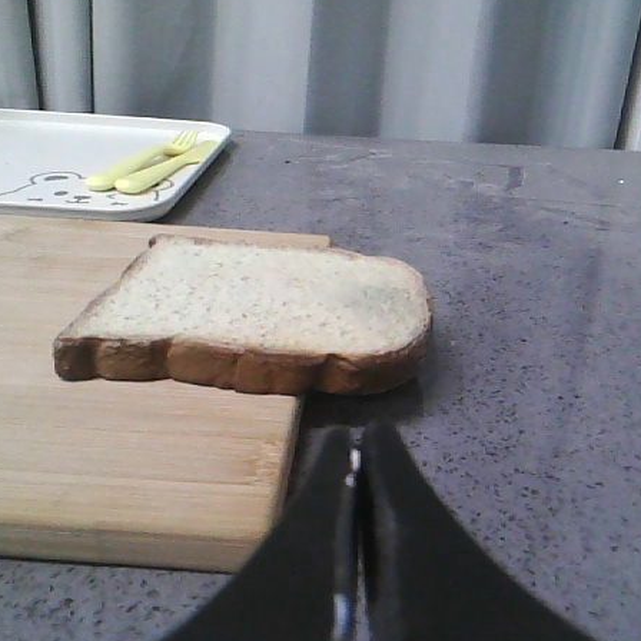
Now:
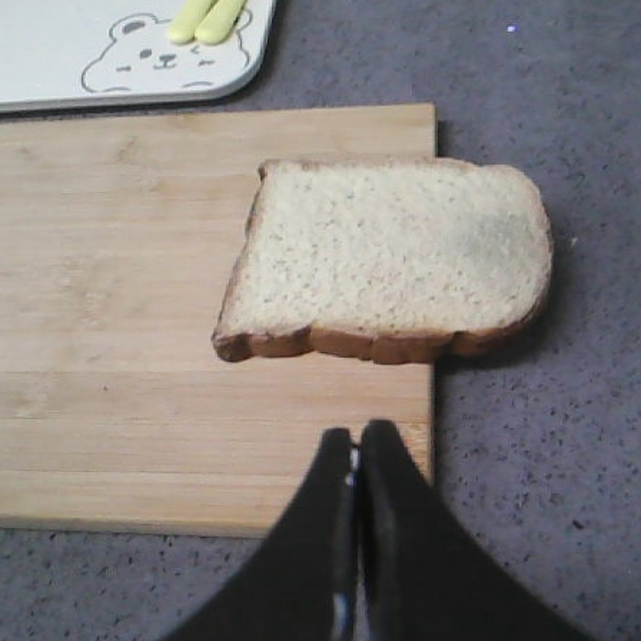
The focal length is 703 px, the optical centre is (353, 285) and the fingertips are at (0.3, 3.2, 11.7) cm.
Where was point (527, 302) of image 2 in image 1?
[403, 340]
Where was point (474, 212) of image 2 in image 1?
[358, 282]
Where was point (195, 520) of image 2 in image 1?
out of view
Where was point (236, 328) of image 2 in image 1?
[86, 333]
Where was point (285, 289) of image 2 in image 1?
[151, 313]
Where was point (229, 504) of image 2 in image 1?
[20, 498]
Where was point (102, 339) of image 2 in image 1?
out of view
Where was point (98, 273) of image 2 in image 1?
out of view
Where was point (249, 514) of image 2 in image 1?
[43, 508]
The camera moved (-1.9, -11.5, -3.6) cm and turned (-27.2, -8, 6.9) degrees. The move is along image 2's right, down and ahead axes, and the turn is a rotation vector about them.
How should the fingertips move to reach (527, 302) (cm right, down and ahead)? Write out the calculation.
Same point in image 1: (403, 340)
Lens distortion: small
Without the rotation = (403, 340) rotated by (27.2, 8, -6.9) degrees = (499, -26)
Parallax in y = -26 − 302 = -328 px
Pixels from centre = -26 − 285 = -311 px
Depth = (focal length × move down − pixels from centre × move ahead) ÷ parallax = (703 × (-11.5) − (-311) × (-3.6)) ÷ (-328) = (-8084.5 − 1119.6) ÷ (-328) = -9204.1 ÷ (-328) = 28.1 cm
Right of the camera = (x − centre x) × depth ÷ focal length = (527 − 353) × 28.1 ÷ 703 = 7.0 cm
Down from the camera = (y − centre y) × depth ÷ focal length = (302 − 285) × 28.1 ÷ 703 = 0.7 cm
From the fingertips = (right, down, depth) − fingertips = (7.0, 0.7, 28.1) − (0.3, 3.2, 11.7) = (6.7, -2.5, 16.4) cm
Would closing now pinch that exact spot? no
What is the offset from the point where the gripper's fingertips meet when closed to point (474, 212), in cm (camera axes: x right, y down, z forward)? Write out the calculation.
Same point in image 1: (358, 282)
Lens distortion: small
Without the rotation = (358, 282) rotated by (27.2, 8, -6.9) degrees = (443, -89)
Parallax in y = -89 − 212 = -301 px
Pixels from centre = -89 − 285 = -374 px
Depth = (focal length × move down − pixels from centre × move ahead) ÷ parallax = (703 × (-11.5) − (-374) × (-3.6)) ÷ (-301) = (-8084.5 − 1346.4) ÷ (-301) = -9430.9 ÷ (-301) = 31.3 cm
Right of the camera = (x − centre x) × depth ÷ focal length = (474 − 353) × 31.3 ÷ 703 = 5.4 cm
Down from the camera = (y − centre y) × depth ÷ focal length = (212 − 285) × 31.3 ÷ 703 = -3.3 cm
From the fingertips = (right, down, depth) − fingertips = (5.4, -3.3, 31.3) − (0.3, 3.2, 11.7) = (5.1, -6.5, 19.6) cm
Would closing now pinch that exact spot? no
